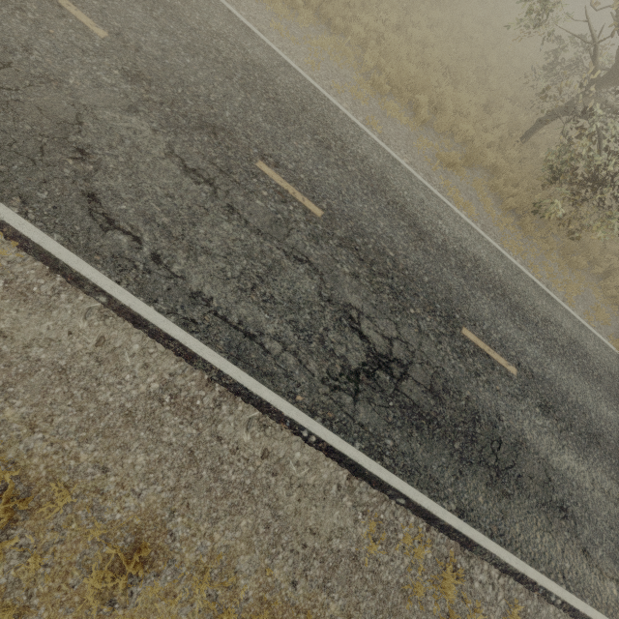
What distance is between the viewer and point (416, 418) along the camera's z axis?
5.80 meters

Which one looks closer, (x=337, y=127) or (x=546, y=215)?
(x=337, y=127)

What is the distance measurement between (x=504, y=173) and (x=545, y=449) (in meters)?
8.95

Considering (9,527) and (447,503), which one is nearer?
(9,527)

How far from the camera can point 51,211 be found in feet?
14.6

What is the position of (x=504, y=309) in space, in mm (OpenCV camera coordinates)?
(5037, -13, 8000)

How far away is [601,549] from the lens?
6.62m

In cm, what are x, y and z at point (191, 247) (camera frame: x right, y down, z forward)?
(-194, -103, 511)

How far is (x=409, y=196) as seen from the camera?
26.3ft

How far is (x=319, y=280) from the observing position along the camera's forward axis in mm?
5895

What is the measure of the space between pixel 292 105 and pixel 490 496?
9341 millimetres

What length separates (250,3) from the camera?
27.5 feet

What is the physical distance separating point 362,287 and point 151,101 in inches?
206

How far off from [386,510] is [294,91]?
30.0ft

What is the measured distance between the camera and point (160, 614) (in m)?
3.67

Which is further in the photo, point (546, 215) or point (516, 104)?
point (516, 104)

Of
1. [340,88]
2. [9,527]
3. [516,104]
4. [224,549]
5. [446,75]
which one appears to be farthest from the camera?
[516,104]

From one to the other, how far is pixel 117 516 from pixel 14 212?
4285 mm

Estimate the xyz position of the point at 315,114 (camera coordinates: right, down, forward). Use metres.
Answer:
(0.15, -4.76, 7.57)

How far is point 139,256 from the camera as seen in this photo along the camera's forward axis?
187 inches

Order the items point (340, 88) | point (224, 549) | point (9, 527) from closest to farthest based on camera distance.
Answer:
point (9, 527) → point (224, 549) → point (340, 88)

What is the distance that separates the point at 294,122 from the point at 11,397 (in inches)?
281

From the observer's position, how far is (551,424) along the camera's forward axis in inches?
285
